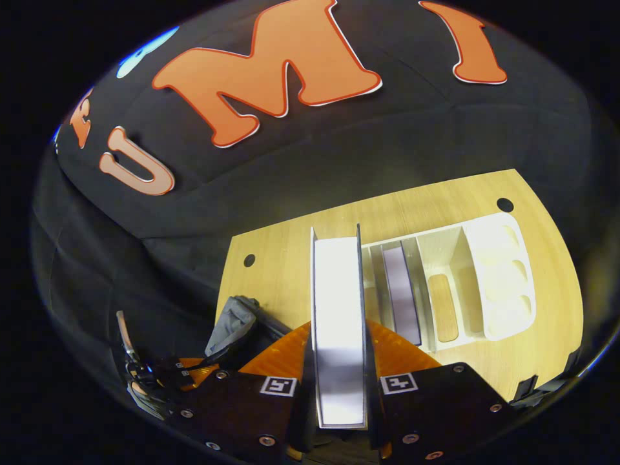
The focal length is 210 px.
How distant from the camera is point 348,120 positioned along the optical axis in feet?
1.154

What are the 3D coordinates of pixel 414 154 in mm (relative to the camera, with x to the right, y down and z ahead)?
(248, -221, 424)

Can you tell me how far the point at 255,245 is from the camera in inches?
30.22

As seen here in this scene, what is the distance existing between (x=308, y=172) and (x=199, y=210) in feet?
1.380

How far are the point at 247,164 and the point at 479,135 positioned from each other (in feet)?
1.915

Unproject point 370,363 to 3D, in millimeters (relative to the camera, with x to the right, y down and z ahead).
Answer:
(28, 76, 81)

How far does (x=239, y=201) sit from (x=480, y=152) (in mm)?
729

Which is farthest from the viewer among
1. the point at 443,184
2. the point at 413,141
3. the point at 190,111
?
the point at 443,184

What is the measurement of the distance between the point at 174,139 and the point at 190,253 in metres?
0.734

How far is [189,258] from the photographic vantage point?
0.930m

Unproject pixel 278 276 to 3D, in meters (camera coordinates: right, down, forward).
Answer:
(-0.103, 0.155, 0.636)

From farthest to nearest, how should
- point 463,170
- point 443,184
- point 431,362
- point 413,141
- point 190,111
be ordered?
point 443,184, point 463,170, point 413,141, point 190,111, point 431,362

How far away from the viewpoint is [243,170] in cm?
48.8

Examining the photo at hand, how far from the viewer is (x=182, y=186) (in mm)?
521

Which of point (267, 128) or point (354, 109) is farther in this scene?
point (267, 128)

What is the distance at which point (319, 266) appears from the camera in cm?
15.9

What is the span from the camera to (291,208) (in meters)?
0.672

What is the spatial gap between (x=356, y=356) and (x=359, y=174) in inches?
19.32

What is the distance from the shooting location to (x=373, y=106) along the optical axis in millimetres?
312

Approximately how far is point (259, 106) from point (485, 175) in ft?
2.139

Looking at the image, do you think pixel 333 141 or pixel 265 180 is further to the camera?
pixel 265 180

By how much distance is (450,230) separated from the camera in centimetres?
28.4
